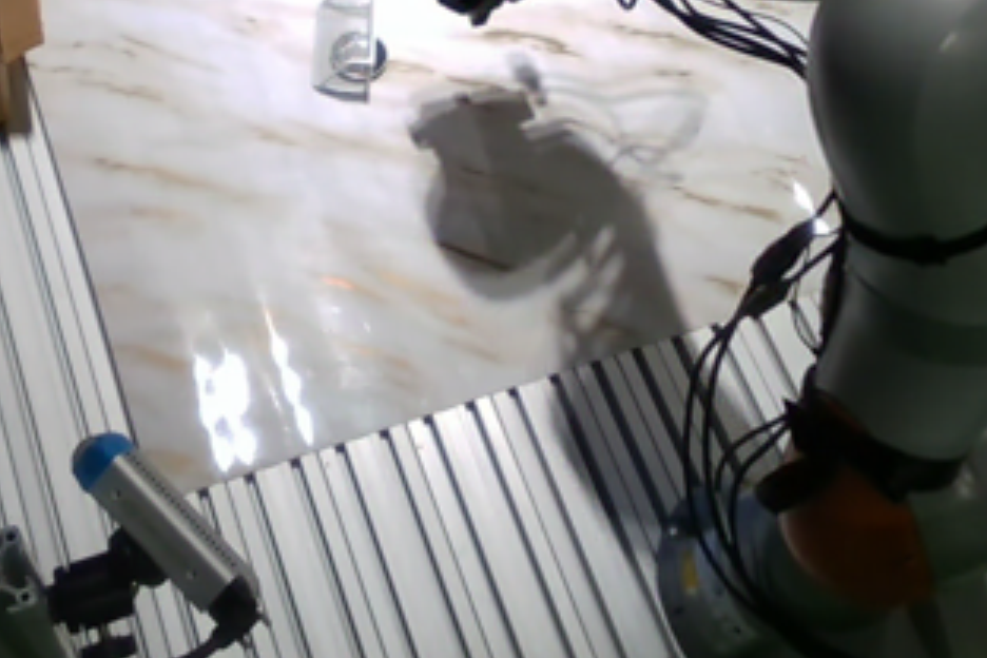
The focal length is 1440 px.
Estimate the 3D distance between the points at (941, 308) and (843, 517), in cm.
16.9
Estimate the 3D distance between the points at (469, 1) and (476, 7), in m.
0.01
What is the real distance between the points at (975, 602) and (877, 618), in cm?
6.8
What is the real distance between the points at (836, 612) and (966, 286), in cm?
27.0
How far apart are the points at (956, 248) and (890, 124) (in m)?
0.11
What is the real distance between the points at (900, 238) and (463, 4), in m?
0.61
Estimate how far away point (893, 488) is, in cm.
92.3
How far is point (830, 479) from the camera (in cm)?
94.6
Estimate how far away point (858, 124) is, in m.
0.78
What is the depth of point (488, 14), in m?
1.42
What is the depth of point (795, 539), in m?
0.97
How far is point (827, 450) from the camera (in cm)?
94.7
